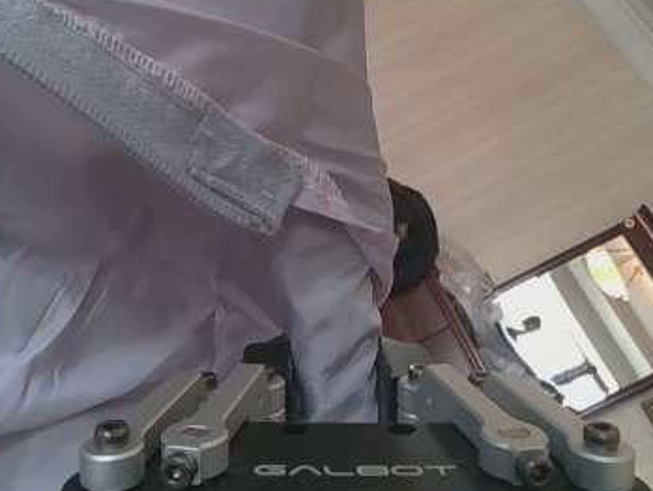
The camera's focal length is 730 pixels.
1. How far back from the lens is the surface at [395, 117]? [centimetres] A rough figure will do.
From where the picture was taken, the surface at [395, 117] is about 412 centimetres away.
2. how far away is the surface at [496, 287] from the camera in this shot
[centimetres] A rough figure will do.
Seen from the camera, the surface at [496, 287] lies at a depth of 364 centimetres.
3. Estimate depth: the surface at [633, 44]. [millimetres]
The z-distance from the camera to the surface at [633, 44] is 3866 millimetres.
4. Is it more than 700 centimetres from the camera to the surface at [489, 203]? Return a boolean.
False
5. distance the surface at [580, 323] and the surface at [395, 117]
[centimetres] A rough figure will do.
Straight-line distance, the surface at [580, 323] to the surface at [395, 117]: 149 centimetres.
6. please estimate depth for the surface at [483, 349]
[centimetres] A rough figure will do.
The camera is separated from the surface at [483, 349] by 319 centimetres.
